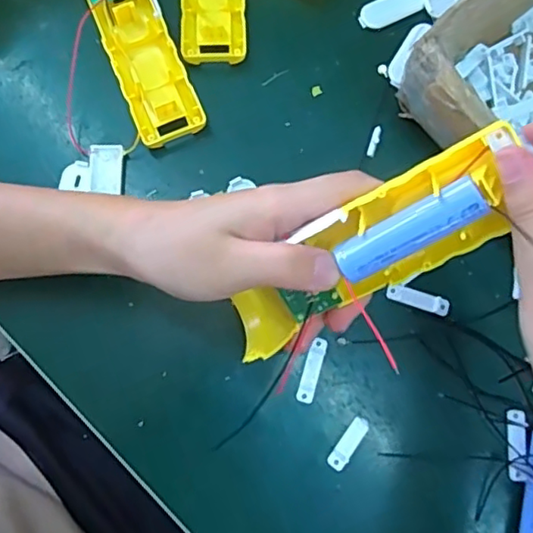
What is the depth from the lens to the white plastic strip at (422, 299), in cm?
35.8
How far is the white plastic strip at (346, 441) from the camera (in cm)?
33.7
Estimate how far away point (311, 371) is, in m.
0.35
